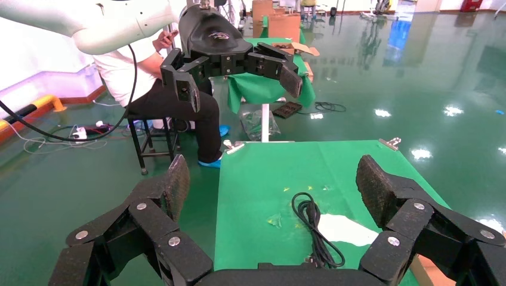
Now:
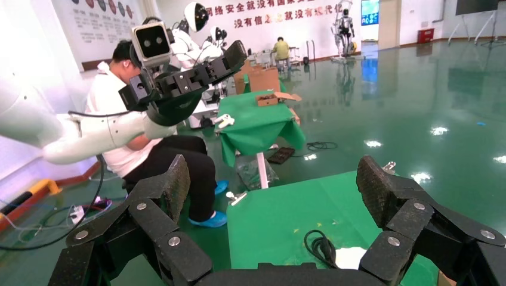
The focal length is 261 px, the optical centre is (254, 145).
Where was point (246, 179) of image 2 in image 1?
[248, 127]
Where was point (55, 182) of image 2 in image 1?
[60, 100]
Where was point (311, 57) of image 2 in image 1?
[339, 8]
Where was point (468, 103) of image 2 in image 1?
[493, 88]
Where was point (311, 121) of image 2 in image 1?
[325, 79]
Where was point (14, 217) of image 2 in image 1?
[18, 127]
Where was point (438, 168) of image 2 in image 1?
[442, 150]
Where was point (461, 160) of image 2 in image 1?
[467, 146]
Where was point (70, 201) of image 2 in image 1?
[74, 121]
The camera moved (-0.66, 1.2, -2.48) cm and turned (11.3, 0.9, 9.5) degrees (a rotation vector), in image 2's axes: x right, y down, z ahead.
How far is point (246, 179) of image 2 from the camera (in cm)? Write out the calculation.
Match in image 1: (248, 127)
Lens distortion: small
With the camera's turn undone = (248, 127) rotated by (-11.3, -0.9, -9.5) degrees = (245, 180)
Parallax in x = 245 - 246 = -1 px, too small to triangulate
Depth by eye ≈ 242.1 cm
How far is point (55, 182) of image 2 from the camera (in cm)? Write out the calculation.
Match in image 1: (60, 100)
Lens distortion: small
With the camera's turn undone = (60, 100) rotated by (-11.3, -0.9, -9.5) degrees = (53, 185)
Parallax in y = 185 - 182 = 3 px, too small to triangulate
Depth by eye ≈ 288.1 cm
